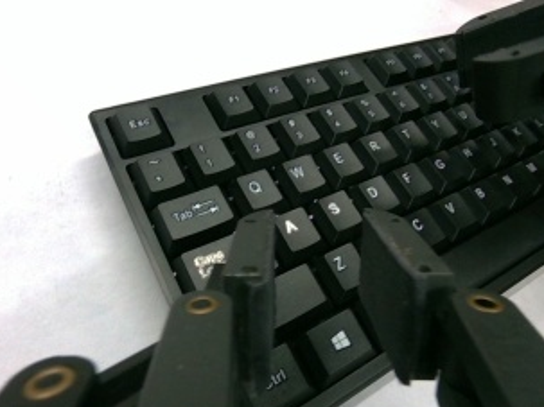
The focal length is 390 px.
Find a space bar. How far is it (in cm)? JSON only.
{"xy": [489, 253], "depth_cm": 14.8}
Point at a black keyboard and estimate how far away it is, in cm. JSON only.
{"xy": [325, 138], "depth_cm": 15.7}
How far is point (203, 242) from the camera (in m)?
0.126
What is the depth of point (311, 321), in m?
0.123
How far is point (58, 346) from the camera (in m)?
0.115
